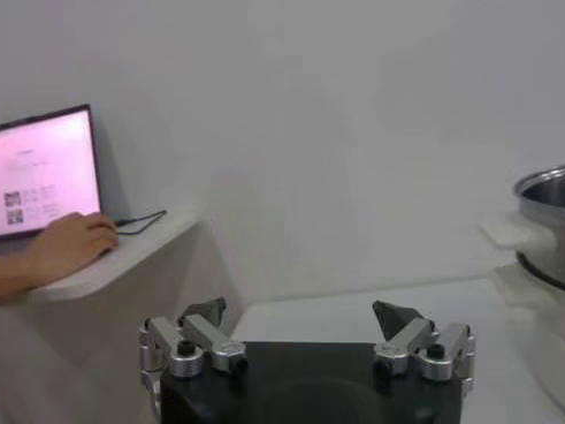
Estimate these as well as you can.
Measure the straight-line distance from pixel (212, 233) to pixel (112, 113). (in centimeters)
~32.3cm

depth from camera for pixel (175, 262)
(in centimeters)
Approximately 82.0cm.

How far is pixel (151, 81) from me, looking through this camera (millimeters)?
The depth is 756mm.

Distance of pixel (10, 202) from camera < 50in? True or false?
True.

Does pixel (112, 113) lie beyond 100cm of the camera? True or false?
False.

